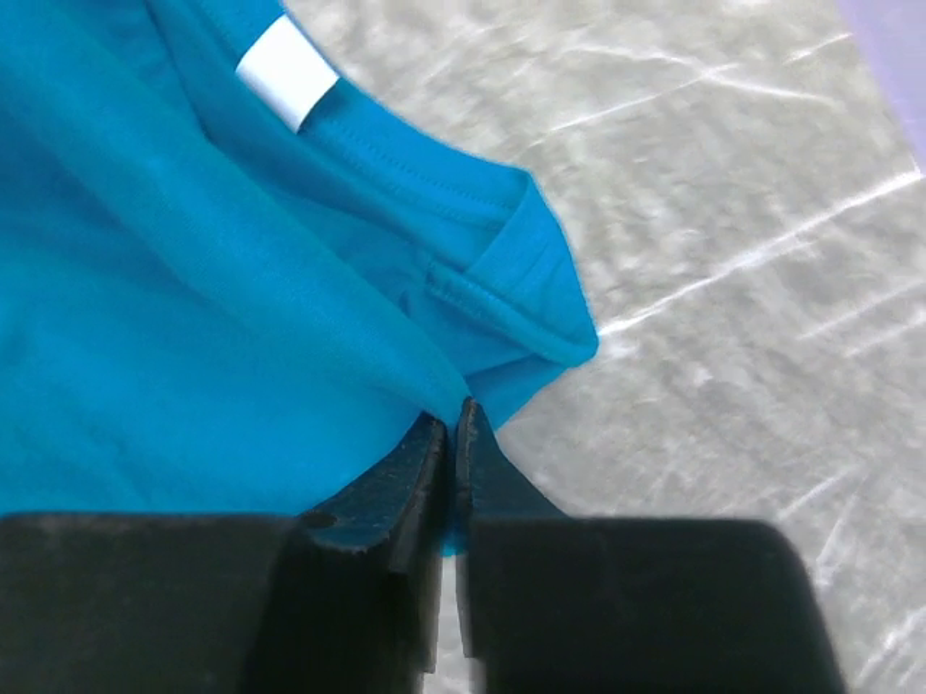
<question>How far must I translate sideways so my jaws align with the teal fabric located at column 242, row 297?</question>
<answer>2.4 in to the left</answer>
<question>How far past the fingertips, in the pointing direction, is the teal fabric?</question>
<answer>around 1.3 in</answer>
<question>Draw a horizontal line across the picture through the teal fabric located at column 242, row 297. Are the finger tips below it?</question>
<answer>yes</answer>
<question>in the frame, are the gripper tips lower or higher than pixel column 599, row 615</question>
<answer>higher</answer>
